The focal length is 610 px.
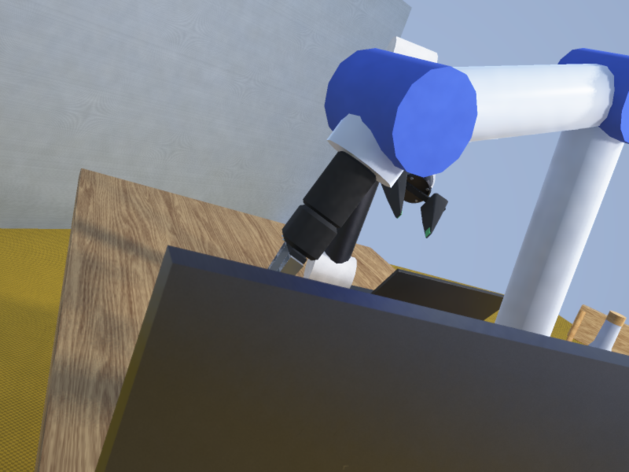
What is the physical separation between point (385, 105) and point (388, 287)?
2.820 ft

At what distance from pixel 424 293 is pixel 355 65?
887mm

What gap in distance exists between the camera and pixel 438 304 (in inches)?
58.39

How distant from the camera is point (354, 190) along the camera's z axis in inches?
24.58

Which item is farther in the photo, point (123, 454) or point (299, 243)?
point (299, 243)

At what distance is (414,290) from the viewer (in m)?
1.419

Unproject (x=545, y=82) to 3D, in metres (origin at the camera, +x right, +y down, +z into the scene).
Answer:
(0.269, -0.179, 0.711)

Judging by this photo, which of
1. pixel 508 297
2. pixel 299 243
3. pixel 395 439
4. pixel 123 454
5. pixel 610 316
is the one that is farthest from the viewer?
pixel 610 316

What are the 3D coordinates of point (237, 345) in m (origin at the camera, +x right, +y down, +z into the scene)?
(-0.032, 0.046, 0.255)

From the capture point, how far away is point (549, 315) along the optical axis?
0.908 metres

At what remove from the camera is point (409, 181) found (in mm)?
1038

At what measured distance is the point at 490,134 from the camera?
0.690 metres

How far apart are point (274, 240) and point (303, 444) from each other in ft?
5.529

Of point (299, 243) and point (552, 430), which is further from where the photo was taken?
point (299, 243)

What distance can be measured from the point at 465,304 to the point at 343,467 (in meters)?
1.253

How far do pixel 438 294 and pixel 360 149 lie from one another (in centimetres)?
90.4

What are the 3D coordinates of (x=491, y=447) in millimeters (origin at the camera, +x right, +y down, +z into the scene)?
(94, 112, 322)

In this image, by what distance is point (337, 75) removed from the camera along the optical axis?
0.647 metres

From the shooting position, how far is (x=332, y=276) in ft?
4.403

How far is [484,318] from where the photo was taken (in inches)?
61.48

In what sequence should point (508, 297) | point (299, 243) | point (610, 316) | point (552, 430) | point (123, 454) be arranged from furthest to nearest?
point (610, 316)
point (508, 297)
point (299, 243)
point (552, 430)
point (123, 454)

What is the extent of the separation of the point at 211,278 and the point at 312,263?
1.112 meters

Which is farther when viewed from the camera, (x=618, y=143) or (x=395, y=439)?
(x=618, y=143)
